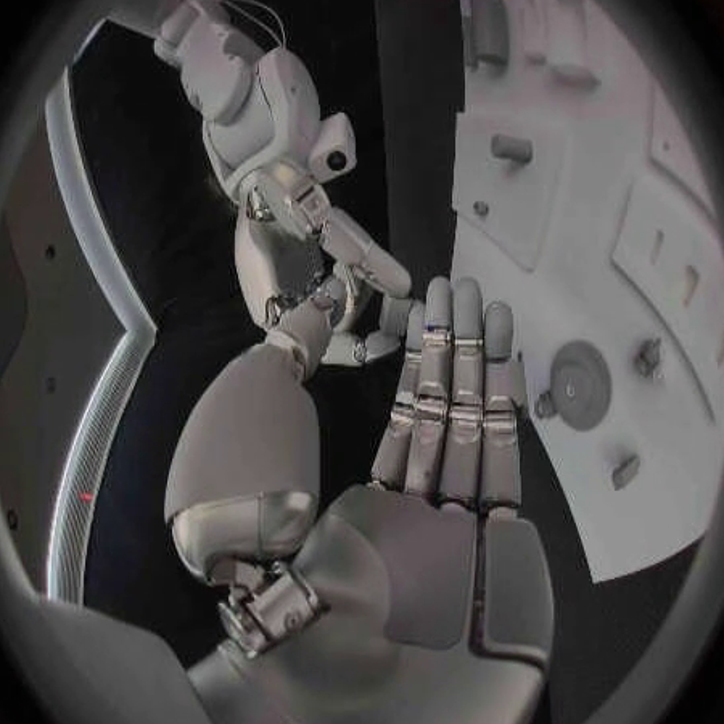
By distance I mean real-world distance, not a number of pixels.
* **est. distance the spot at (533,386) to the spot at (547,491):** 3.9 inches
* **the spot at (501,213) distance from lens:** 7.0 inches
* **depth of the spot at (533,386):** 7.8 inches
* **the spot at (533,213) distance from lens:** 5.4 inches
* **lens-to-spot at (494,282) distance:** 9.2 inches
